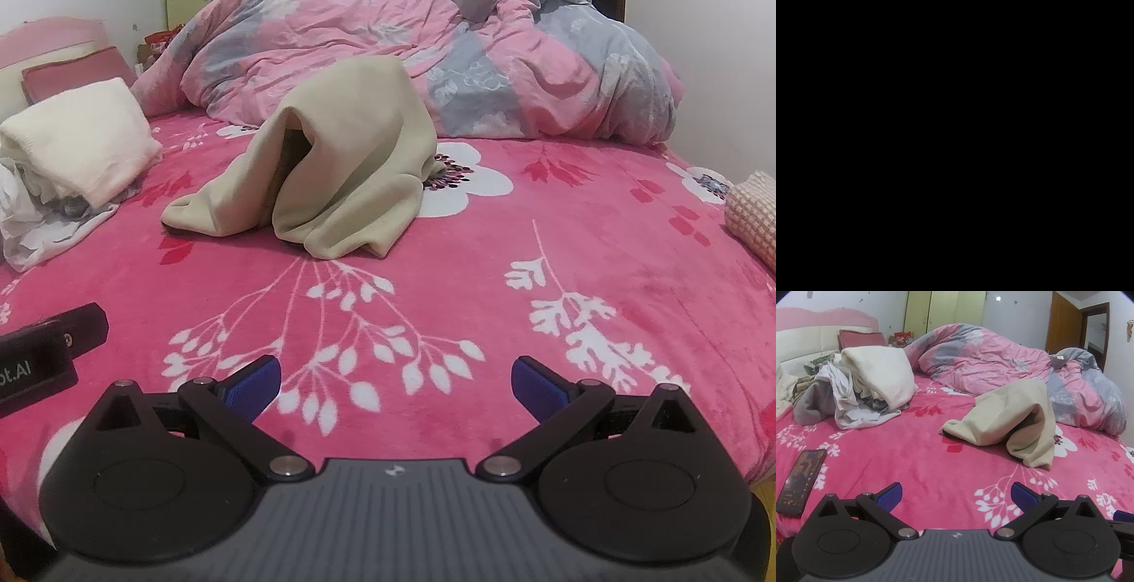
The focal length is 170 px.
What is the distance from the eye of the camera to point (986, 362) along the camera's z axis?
0.838 m

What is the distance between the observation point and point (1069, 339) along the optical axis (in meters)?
1.794

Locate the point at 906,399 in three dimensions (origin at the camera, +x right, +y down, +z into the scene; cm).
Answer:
(-15.5, -12.2, 52.0)

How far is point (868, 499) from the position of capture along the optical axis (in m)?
0.080

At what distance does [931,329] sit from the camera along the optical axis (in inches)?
72.11

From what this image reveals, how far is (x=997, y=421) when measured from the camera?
345mm

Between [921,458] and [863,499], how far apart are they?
9.16 inches

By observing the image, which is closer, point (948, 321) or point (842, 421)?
point (842, 421)

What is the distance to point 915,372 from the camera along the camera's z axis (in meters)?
1.063

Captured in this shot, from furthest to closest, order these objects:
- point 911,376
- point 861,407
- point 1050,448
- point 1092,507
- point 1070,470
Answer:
point 911,376, point 861,407, point 1050,448, point 1070,470, point 1092,507

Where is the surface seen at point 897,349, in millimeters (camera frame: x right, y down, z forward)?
(-226, -345, 572)

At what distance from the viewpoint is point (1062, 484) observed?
281mm

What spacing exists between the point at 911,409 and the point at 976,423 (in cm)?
25.6

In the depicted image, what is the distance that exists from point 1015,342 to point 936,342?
5.759 feet

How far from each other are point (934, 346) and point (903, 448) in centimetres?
81.4

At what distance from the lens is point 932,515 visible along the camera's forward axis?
7.97 inches

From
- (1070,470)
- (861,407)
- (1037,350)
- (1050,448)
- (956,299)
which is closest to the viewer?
(1070,470)

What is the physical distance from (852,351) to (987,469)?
18.67 inches

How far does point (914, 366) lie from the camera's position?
3.389 feet

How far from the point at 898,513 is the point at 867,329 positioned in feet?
5.198

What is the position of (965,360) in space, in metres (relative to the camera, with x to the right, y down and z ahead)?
(0.055, -0.407, 0.841)

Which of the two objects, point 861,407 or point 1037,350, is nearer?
point 861,407

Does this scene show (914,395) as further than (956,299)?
No
